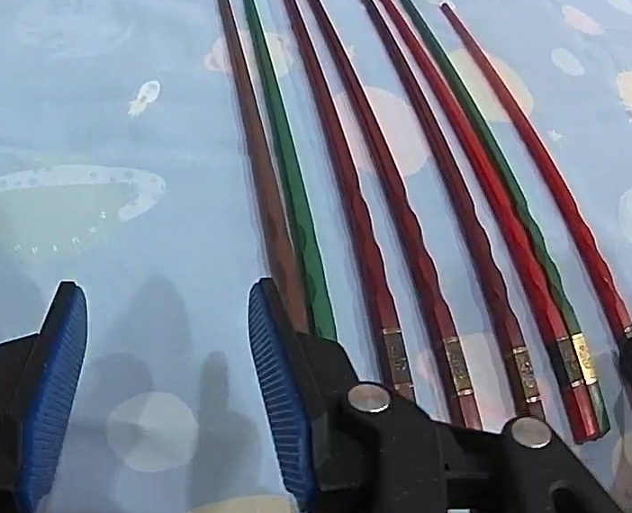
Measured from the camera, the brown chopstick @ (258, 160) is 0.196m away.
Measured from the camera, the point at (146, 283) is 0.161m away.
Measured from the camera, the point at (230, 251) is 0.175m away.
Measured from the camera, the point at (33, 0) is 0.211m away.
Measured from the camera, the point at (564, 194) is 0.231m away.
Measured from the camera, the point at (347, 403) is 0.085m away.
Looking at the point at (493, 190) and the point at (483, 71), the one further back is the point at (483, 71).
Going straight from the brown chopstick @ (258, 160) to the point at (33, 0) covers 0.136m.
